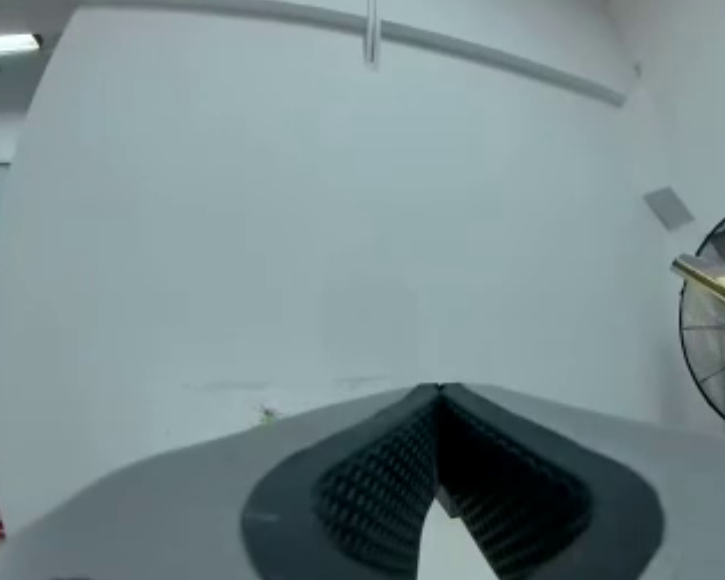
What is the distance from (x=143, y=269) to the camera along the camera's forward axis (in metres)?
0.814

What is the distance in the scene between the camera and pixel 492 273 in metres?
0.978

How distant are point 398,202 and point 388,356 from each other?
418 millimetres

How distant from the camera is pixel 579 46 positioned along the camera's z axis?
1103mm

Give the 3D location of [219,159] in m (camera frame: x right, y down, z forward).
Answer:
(-0.389, -0.330, 0.863)

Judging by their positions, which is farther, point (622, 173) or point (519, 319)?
point (622, 173)

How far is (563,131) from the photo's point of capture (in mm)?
1089

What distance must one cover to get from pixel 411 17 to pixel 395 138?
1.571ft

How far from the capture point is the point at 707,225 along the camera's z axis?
3.206 feet

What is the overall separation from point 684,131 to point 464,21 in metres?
1.112

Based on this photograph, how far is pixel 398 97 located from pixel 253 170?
0.500 meters

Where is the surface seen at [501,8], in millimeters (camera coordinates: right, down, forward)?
(532, -1140, 1031)

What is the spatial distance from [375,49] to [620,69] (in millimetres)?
1257

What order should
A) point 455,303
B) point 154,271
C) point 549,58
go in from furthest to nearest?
1. point 549,58
2. point 455,303
3. point 154,271

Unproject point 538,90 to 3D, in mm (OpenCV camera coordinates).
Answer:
(675, -772, 1086)

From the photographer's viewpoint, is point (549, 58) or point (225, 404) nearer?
point (225, 404)

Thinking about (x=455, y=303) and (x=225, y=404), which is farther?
(x=455, y=303)

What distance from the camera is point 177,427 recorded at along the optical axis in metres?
0.804

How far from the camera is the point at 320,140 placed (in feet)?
3.007

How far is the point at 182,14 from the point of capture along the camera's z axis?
2.792 feet

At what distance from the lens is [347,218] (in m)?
0.914

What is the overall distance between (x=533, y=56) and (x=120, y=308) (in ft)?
5.188

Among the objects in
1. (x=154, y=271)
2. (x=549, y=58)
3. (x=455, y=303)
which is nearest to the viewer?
(x=154, y=271)
